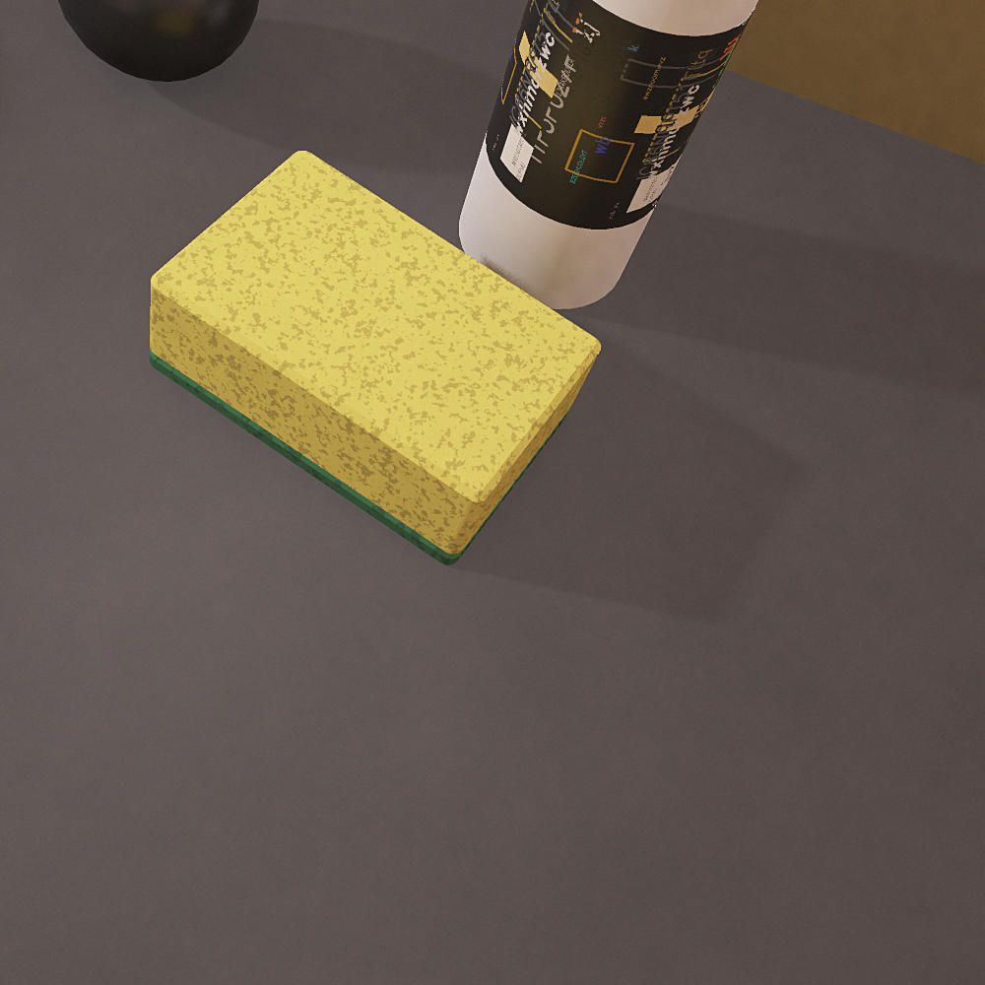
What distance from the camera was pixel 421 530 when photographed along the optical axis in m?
0.35

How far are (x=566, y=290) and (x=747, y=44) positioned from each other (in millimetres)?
161

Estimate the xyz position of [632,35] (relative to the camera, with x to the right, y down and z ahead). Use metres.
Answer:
(0.037, -0.120, 0.328)

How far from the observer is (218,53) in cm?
40.9

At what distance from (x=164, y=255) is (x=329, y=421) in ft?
0.32

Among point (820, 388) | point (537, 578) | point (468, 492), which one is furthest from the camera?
point (820, 388)

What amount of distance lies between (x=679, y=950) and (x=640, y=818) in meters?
0.04

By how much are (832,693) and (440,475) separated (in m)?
0.14

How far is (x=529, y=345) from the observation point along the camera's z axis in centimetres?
36.0

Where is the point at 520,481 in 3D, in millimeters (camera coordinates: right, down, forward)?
(9, -3, 384)

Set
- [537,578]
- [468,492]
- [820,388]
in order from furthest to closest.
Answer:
[820,388], [537,578], [468,492]

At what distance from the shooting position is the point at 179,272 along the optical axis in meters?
0.34

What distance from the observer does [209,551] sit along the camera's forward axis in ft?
1.14

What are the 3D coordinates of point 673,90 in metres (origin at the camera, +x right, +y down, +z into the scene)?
(0.050, -0.111, 0.345)

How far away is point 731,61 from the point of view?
50.8 centimetres

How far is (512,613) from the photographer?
14.17 inches

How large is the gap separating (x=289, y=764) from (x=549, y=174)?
7.36 inches

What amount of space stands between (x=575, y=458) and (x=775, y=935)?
151 millimetres

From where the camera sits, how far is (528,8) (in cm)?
35.5

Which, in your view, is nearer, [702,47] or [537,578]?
[702,47]

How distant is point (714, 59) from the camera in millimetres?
342

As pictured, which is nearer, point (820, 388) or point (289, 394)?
point (289, 394)

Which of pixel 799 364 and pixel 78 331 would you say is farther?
pixel 799 364
